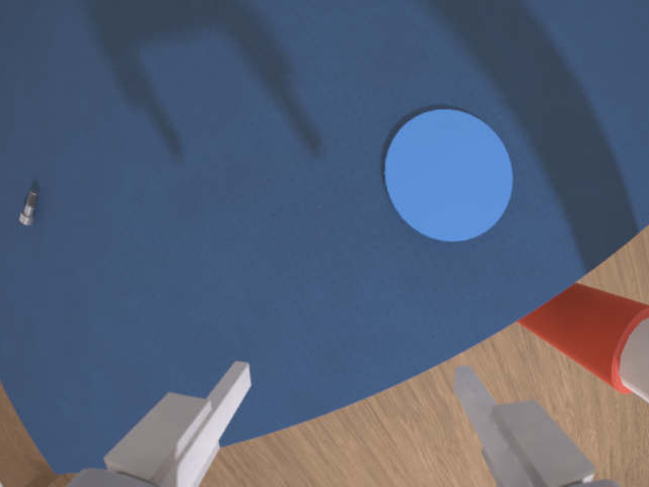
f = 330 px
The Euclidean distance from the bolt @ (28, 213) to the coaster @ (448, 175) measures 42.3 centimeters.
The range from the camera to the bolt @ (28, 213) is 26.0 centimeters.
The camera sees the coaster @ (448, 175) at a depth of 21.9 centimeters.
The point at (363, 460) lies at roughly 106.7 centimeters from the camera.
